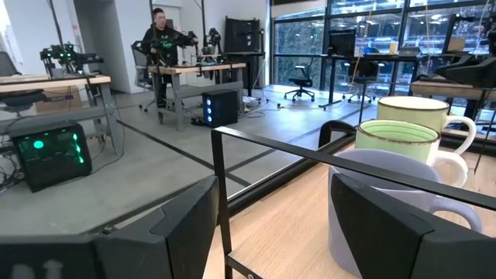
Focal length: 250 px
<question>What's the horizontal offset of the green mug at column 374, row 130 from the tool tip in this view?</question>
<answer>right 5.2 in</answer>
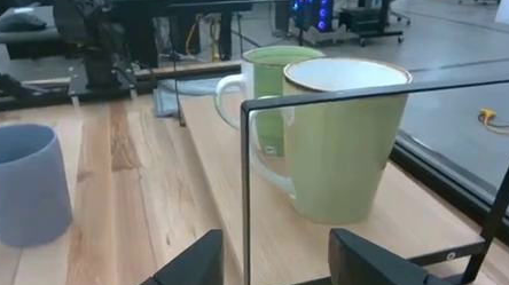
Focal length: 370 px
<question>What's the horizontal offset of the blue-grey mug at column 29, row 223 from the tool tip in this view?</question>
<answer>left 8.2 in</answer>
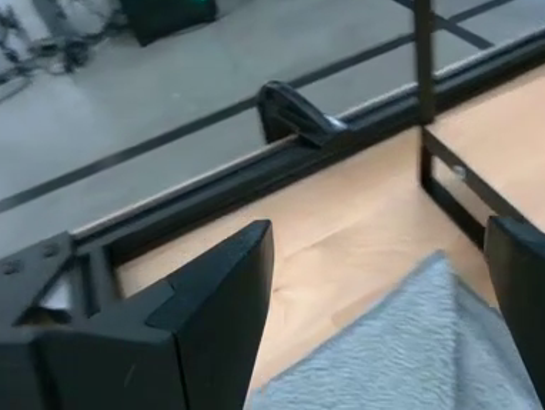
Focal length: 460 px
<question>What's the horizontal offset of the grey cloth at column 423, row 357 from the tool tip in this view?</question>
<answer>right 0.9 in</answer>
